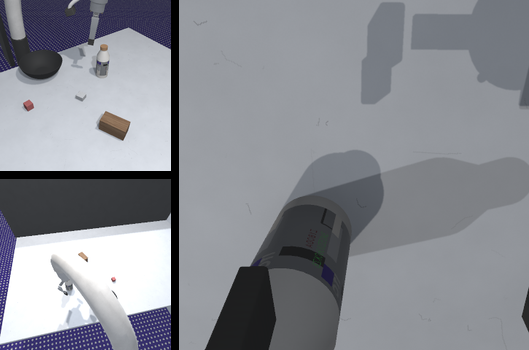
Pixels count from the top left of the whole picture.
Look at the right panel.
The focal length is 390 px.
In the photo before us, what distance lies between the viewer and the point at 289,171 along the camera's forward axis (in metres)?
0.266

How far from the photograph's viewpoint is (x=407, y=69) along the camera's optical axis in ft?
0.780

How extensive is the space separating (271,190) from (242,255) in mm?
58

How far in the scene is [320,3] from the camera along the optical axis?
0.228m

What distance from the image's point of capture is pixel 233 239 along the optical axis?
28.7cm

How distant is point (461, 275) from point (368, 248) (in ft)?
0.236

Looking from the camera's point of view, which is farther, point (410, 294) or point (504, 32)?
point (410, 294)

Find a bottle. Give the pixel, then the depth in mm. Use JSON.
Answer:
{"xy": [306, 272], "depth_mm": 190}

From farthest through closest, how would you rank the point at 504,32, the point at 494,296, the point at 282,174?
the point at 494,296 → the point at 282,174 → the point at 504,32

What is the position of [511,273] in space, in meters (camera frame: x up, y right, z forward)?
(-0.072, 0.115, 0.283)

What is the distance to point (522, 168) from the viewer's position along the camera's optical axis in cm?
25.4

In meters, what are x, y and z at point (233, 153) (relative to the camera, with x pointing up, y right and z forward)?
(0.014, -0.079, 0.264)

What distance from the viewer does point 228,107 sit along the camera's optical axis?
0.831 feet

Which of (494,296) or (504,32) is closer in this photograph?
(504,32)

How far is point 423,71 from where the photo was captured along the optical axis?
23.7cm

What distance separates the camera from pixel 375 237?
279mm

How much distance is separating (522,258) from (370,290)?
11.4cm

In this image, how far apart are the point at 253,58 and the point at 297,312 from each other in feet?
0.500
